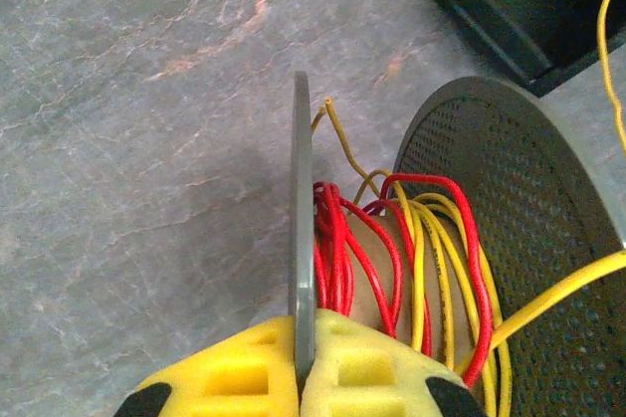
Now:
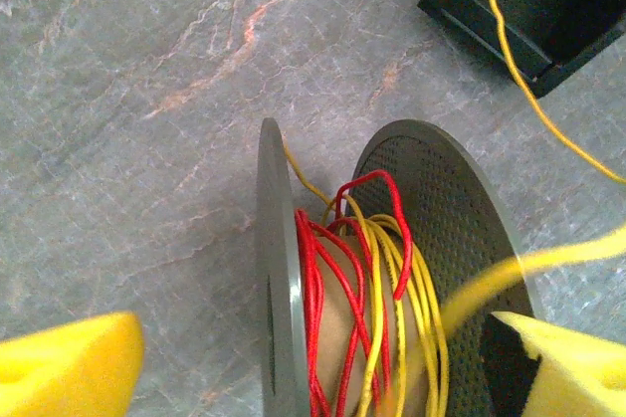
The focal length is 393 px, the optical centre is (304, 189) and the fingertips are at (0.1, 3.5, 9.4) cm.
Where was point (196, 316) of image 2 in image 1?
[185, 281]
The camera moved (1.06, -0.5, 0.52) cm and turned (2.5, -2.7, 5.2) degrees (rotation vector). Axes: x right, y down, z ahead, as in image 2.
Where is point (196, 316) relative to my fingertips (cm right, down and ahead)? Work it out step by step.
In image 1: (185, 281)
Lens distortion: small
Corrected for the turn = (185, 281) rotated by (-2.5, 2.7, -5.2) degrees = (213, 308)
Disparity in x = 213 - 196 = 17 px
Pixels from centre = 213 - 304 = -91 px
Depth = (focal length * move right - pixels from centre * move ahead) / disparity = (393 * 1.06 - (-91) * 0.52) / 17 = (416.58 - (-47.32)) / 17 = 463.9 / 17 = 27.3 cm
Right of the camera ≈ -7.6 cm
Down from the camera ≈ 9.0 cm
From the fingertips = (right, down, depth) - fingertips = (-7.6, 9.0, 27.3) - (0.1, 3.5, 9.4) = (-7.7, 5.5, 17.9) cm
Would closing now pinch that exact spot? no
